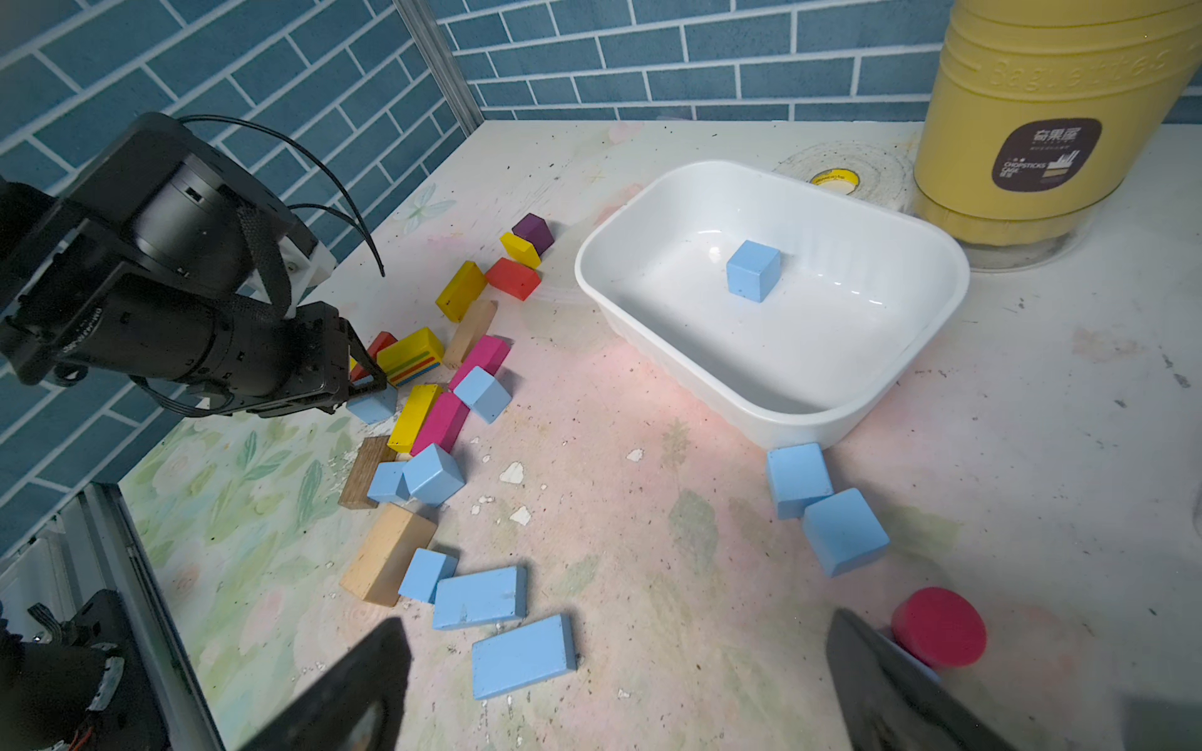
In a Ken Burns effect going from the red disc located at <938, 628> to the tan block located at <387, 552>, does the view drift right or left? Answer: left
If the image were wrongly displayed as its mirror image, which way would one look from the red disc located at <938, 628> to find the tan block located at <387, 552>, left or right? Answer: right
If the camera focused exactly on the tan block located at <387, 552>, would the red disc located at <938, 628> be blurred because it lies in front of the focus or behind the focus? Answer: in front of the focus
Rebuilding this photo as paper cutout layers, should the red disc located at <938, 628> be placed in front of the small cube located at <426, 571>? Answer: yes
